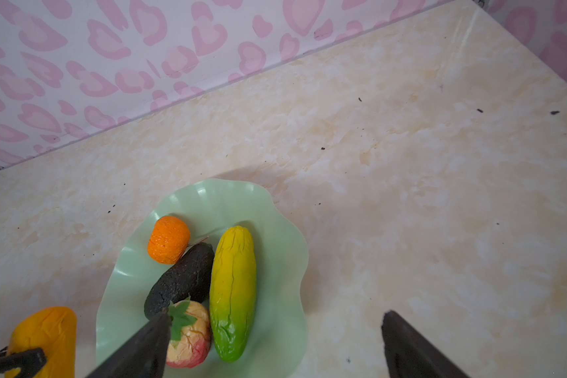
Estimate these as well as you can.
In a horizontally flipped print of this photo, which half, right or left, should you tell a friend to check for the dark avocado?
right
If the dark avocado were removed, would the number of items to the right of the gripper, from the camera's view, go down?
no
